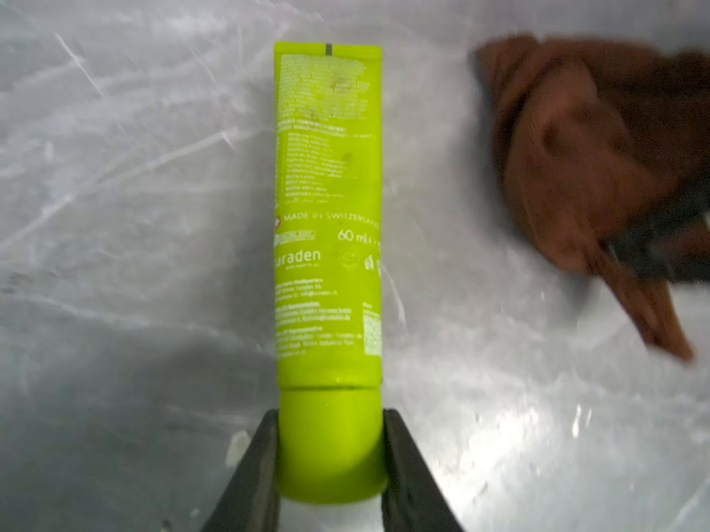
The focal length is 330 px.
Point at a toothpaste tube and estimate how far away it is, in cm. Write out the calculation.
Position in the image: (327, 210)
Endpoints: (325, 44), (333, 504)
Apparent size = sqrt((333 - 325)**2 + (504 - 44)**2) = 460 px
Actual size ~ 13.2 cm
Distance from the camera = focal length * actual size / apparent size = 330 * 13.2 / 460 = 9.5 cm
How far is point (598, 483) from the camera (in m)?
0.14
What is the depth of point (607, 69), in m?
0.17
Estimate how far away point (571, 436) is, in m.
0.14
